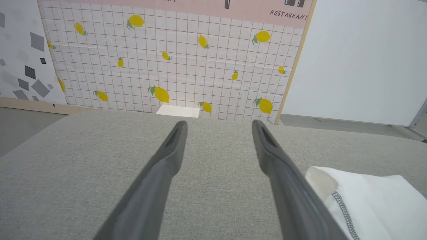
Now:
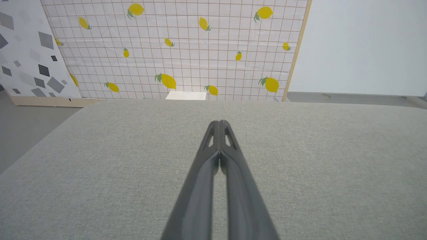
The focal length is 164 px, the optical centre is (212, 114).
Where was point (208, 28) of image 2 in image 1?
[207, 46]
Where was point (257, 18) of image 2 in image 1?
[255, 41]
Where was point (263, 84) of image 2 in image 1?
[257, 104]
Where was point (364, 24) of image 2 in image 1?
[354, 55]
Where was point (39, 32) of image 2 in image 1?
[31, 33]
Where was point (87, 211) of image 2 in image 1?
out of view
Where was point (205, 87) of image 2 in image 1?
[199, 103]
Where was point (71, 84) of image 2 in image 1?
[57, 89]
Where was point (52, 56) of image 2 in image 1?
[41, 59]
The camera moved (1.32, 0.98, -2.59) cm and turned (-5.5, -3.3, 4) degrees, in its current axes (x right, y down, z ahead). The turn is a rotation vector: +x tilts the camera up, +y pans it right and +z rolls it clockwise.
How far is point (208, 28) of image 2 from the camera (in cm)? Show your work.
In image 1: (207, 46)
Lens distortion: small
Without the rotation = (207, 46) rotated by (5.5, 3.3, -4) degrees = (211, 27)
Shift in x = 211 - 208 = 3 px, too small to triangulate
Depth ≈ 78.5 cm
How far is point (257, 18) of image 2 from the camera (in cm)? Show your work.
In image 1: (255, 41)
Lens distortion: small
Without the rotation = (255, 41) rotated by (5.5, 3.3, -4) degrees = (262, 16)
Shift in x = 262 - 257 = 5 px, too small to triangulate
Depth ≈ 75.4 cm
